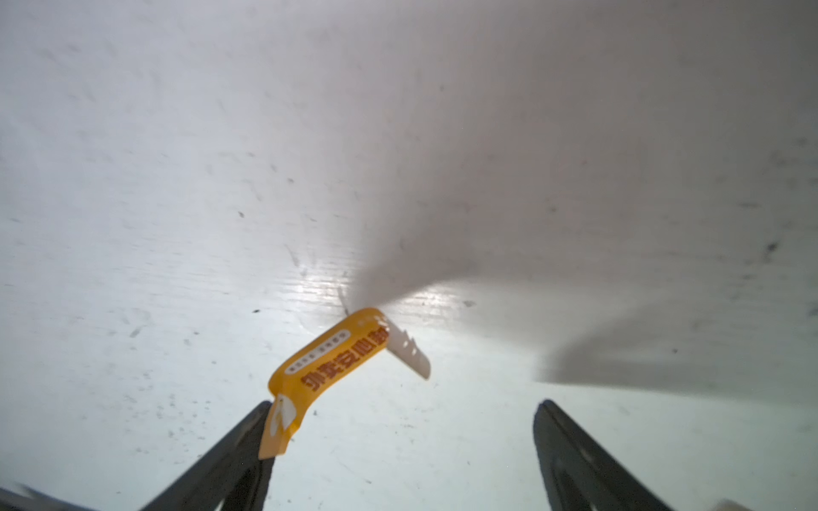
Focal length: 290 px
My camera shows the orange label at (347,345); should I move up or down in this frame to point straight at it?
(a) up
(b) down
a
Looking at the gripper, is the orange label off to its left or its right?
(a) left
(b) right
a
